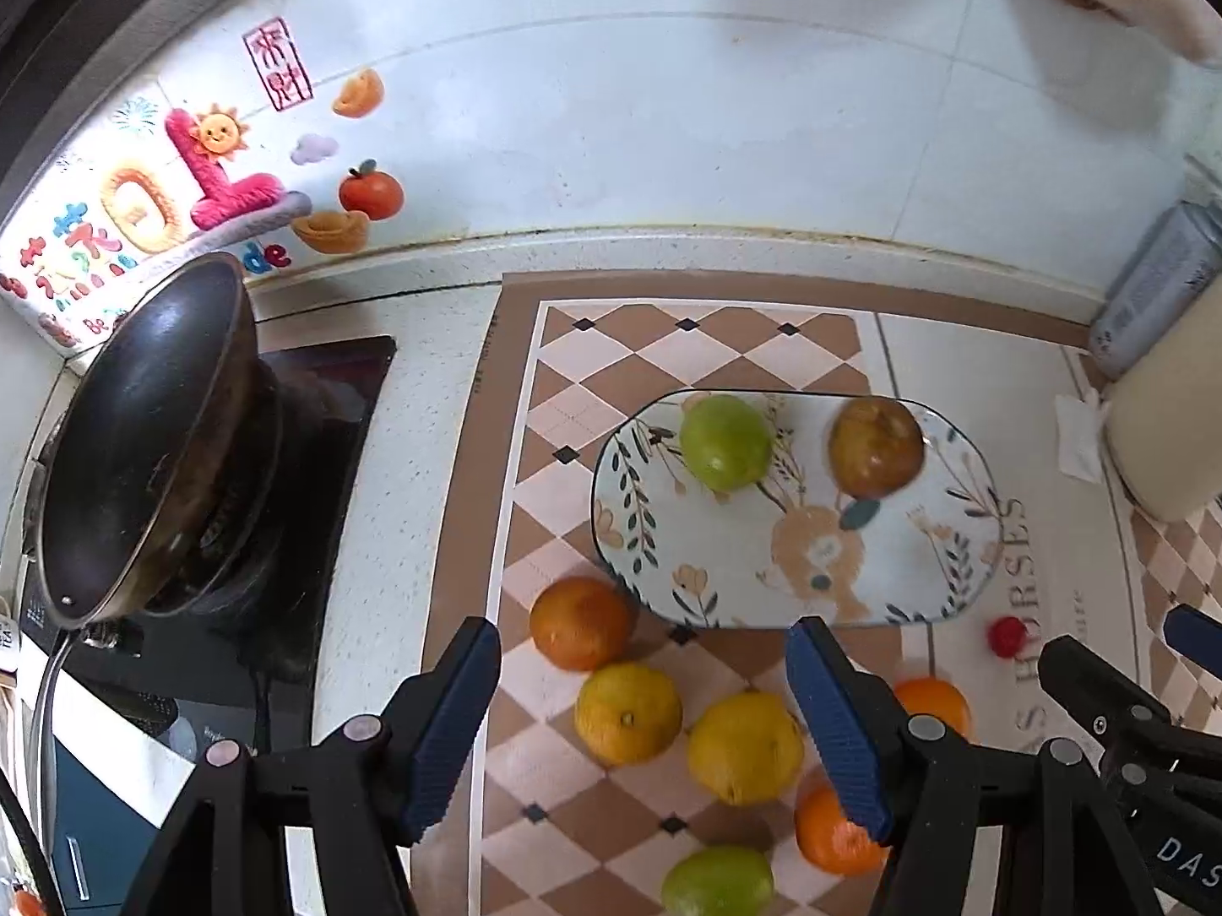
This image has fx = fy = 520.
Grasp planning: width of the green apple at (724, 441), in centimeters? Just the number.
5.6

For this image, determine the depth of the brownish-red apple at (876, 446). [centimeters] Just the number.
28.2

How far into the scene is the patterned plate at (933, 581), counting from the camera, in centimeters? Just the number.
29.7

